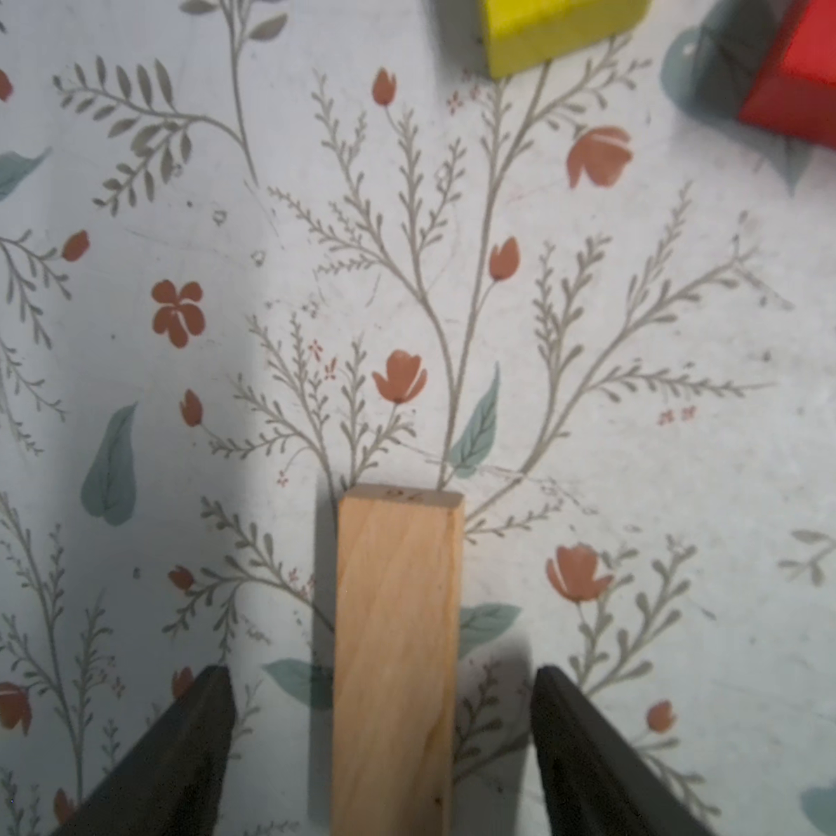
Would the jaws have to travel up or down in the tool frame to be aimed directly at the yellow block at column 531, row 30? Up.
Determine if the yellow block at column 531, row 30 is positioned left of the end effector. No.
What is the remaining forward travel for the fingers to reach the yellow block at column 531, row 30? 4.2 centimeters.
